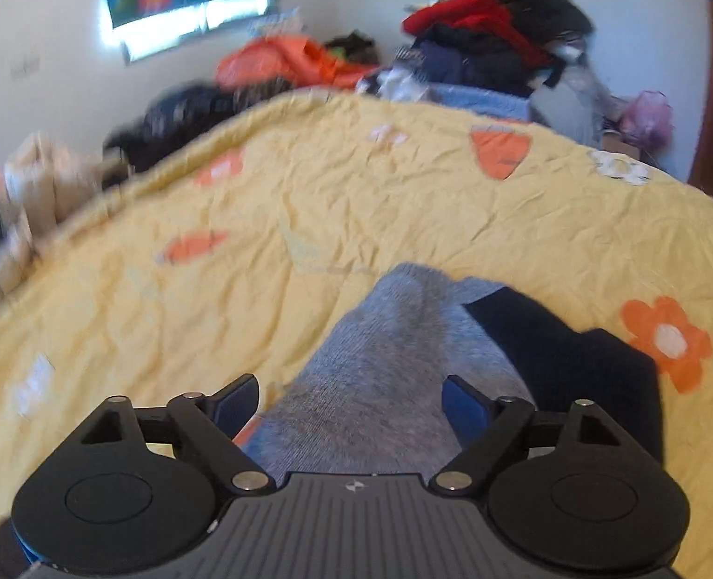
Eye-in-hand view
How far is the yellow quilt located at (358, 210) located from point (102, 520)? (in meters)
If something is missing from the image, reply null.
=> Between the yellow quilt located at (358, 210) and point (102, 520), the distance is 0.330 metres.
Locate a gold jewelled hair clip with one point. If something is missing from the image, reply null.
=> null
If you measured from the camera, how much farther would point (412, 91) be than point (137, 387)? (in meters)
=> With point (137, 387) set to zero depth, point (412, 91) sits at 0.443 metres.
